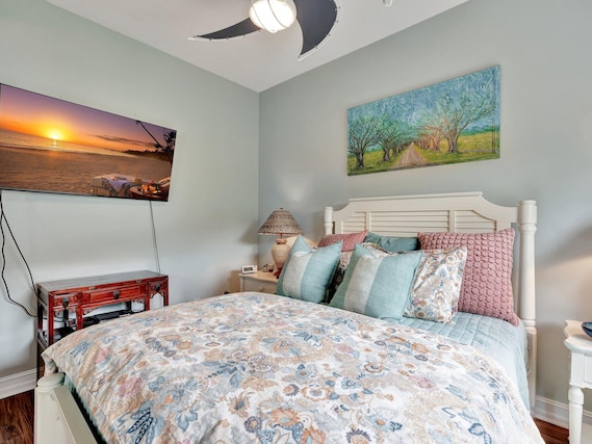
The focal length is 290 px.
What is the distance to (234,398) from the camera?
0.76m

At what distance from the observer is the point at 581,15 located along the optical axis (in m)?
1.70

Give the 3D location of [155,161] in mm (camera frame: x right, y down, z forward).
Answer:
(-1277, -550, 2700)

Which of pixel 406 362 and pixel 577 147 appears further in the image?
pixel 577 147

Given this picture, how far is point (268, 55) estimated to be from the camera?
2.83 m

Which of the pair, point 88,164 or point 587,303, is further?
point 88,164

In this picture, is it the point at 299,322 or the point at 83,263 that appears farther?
the point at 83,263

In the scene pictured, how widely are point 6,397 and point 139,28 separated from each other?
9.65 feet

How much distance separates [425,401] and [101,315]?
2505 mm

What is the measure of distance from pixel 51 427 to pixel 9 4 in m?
2.67

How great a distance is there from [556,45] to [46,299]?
3633 mm

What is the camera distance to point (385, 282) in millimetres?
1502

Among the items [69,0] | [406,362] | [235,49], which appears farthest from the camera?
[235,49]

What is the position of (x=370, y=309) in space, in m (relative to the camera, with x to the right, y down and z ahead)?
(0.38, 0.44, 1.48)

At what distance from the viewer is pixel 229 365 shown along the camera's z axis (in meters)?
0.91

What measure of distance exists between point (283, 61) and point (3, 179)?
2439mm

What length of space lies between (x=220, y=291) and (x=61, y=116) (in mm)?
2101

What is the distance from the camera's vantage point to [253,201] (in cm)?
365

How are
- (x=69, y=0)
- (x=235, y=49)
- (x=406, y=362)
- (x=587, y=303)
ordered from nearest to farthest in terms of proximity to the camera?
(x=406, y=362) < (x=587, y=303) < (x=69, y=0) < (x=235, y=49)

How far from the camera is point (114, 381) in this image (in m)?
0.92

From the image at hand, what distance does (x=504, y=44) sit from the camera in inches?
76.7

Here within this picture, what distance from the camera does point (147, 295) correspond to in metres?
2.36

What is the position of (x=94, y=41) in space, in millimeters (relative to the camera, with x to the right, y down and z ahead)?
(-1637, -1470, 2411)
